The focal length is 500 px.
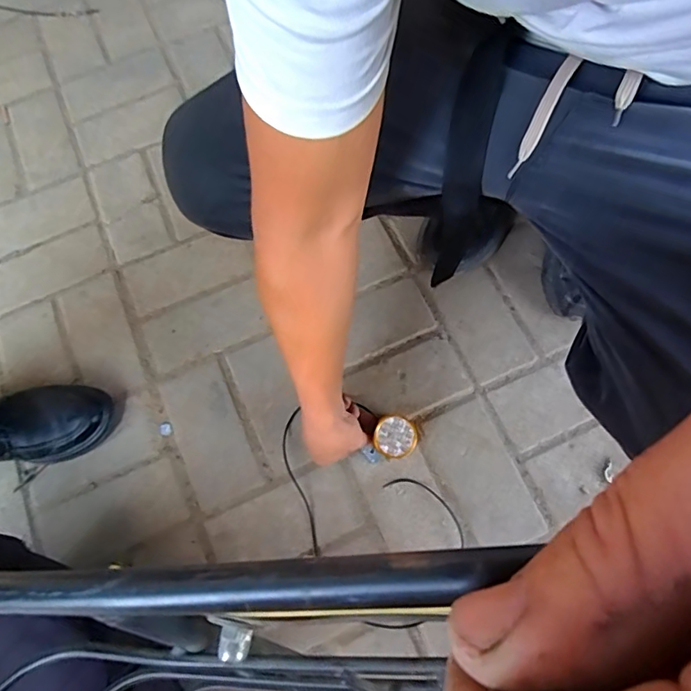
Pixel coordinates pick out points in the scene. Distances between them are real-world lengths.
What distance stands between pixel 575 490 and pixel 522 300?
0.263m

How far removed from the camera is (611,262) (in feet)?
1.212

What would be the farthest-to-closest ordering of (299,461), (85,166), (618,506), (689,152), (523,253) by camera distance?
(85,166) > (523,253) > (299,461) > (689,152) > (618,506)

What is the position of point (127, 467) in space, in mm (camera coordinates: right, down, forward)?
(-287, 162, 672)

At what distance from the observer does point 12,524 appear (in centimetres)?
66.0

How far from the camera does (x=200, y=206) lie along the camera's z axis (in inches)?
18.37

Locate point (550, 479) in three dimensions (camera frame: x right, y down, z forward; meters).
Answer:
(0.260, 0.170, 0.625)

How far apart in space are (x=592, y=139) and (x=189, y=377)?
56.2cm

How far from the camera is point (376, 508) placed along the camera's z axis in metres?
0.631

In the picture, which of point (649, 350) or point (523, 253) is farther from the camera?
point (523, 253)

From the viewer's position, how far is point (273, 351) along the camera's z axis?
716 millimetres

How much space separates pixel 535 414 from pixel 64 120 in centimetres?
89.5

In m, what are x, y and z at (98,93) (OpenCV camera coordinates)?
(-0.424, -0.434, 0.888)

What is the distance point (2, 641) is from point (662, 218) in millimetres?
660

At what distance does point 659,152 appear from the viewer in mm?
347

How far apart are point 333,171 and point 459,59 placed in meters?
0.168

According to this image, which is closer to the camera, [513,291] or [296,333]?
[296,333]

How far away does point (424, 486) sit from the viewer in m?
0.634

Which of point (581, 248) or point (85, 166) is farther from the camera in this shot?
point (85, 166)

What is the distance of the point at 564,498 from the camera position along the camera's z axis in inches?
24.21

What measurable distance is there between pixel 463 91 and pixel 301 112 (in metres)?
0.173

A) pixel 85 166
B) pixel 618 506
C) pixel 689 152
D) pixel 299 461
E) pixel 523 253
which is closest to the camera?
pixel 618 506

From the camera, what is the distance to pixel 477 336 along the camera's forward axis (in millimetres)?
693
